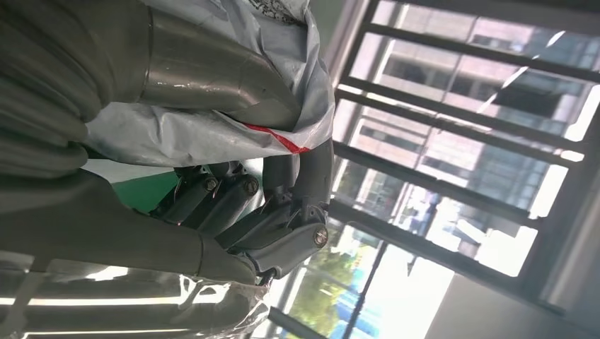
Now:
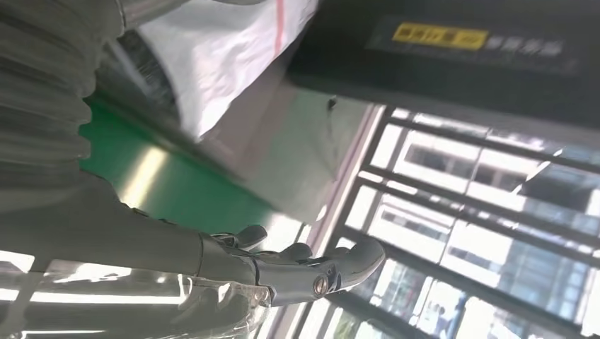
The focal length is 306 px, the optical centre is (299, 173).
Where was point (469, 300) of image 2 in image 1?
[441, 202]
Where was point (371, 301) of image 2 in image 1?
[354, 207]
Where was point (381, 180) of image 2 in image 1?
[361, 92]
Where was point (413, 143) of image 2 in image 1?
[393, 53]
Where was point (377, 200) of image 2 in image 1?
[356, 113]
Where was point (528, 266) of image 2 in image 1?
[494, 171]
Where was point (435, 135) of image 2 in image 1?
[416, 43]
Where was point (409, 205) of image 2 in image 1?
[387, 117]
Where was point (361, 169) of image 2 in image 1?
[340, 81]
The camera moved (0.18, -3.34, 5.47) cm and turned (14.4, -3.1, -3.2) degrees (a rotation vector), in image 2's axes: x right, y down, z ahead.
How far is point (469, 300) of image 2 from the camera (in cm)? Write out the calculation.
Same point in image 1: (441, 202)
Lens distortion: small
With the camera's turn undone = (441, 202) rotated by (-14.4, 3.1, 3.2) degrees = (467, 295)
Parallax in y = 295 - 300 = -5 px, too small to triangulate
Estimated depth: about 206.6 cm
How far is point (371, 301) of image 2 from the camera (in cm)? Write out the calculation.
Same point in image 1: (354, 207)
Lens distortion: small
With the camera's turn undone = (354, 207) rotated by (-14.4, 3.1, 3.2) degrees = (371, 294)
Parallax in y = 294 - 301 = -7 px, too small to triangulate
Estimated depth: about 226.1 cm
